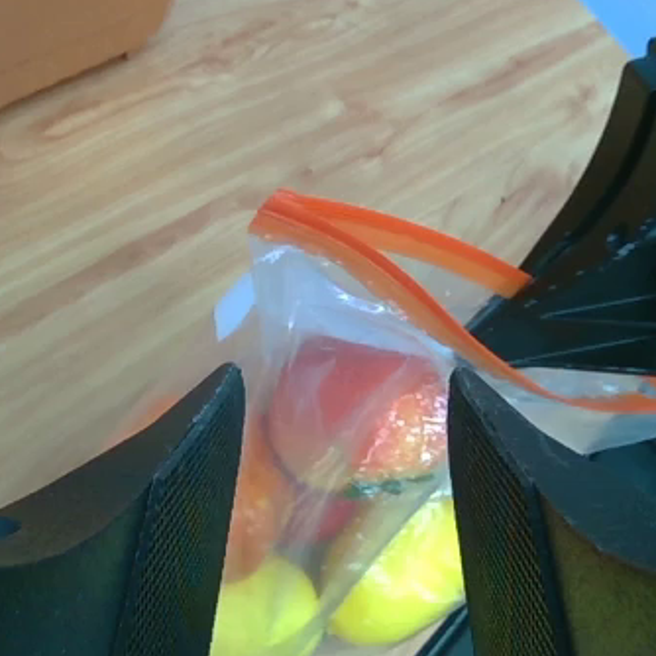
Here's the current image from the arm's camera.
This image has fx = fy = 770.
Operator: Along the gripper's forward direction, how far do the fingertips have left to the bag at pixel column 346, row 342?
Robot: About 0.058 m
